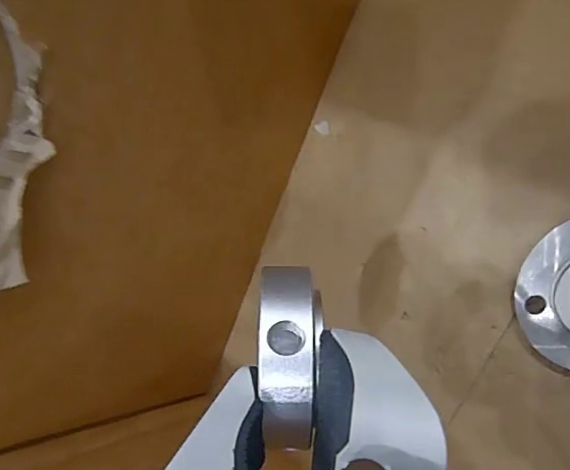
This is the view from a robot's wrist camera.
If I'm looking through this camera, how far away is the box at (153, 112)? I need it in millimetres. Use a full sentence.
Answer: Along the camera's viewing axis, the box at (153, 112) is 164 mm out.
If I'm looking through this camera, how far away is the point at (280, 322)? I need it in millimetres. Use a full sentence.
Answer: Along the camera's viewing axis, the point at (280, 322) is 112 mm out.
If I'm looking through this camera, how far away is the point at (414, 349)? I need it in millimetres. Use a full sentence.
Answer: Along the camera's viewing axis, the point at (414, 349) is 200 mm out.
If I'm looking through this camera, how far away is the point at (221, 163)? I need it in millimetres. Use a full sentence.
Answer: Along the camera's viewing axis, the point at (221, 163) is 197 mm out.
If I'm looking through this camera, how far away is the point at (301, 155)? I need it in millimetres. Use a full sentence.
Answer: Along the camera's viewing axis, the point at (301, 155) is 229 mm out.
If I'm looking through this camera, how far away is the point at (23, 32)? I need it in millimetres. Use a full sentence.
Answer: Along the camera's viewing axis, the point at (23, 32) is 125 mm out.
